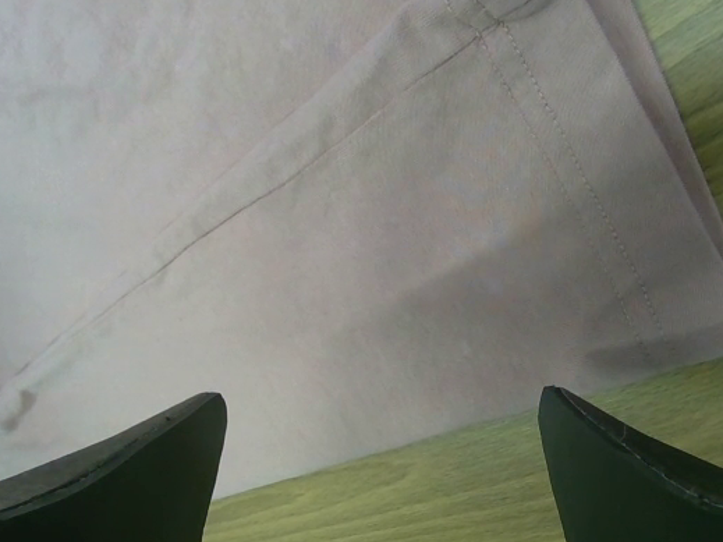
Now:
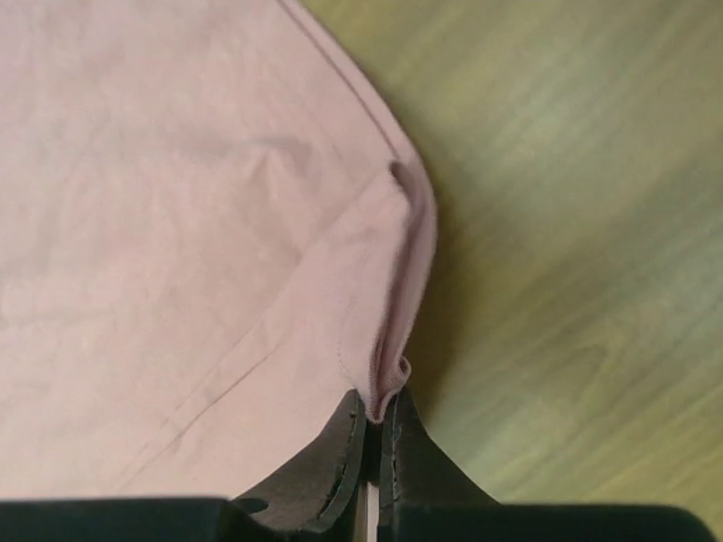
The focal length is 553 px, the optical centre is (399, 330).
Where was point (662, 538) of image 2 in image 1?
on the gripper
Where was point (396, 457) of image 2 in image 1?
on the gripper
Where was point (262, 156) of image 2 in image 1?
out of view
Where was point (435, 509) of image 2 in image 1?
on the gripper
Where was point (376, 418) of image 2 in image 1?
on the gripper
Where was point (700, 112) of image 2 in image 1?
out of view
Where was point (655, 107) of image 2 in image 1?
out of view
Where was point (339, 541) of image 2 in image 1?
on the gripper
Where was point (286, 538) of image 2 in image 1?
on the gripper
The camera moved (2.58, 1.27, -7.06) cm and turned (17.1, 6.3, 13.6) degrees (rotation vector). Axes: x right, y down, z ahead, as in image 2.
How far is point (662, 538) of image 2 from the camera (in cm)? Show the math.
In image 1: it moves with the camera, so can't triangulate
Estimated depth: about 3.2 cm
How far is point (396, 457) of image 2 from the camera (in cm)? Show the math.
In image 1: it moves with the camera, so can't triangulate
Estimated depth: about 9.4 cm
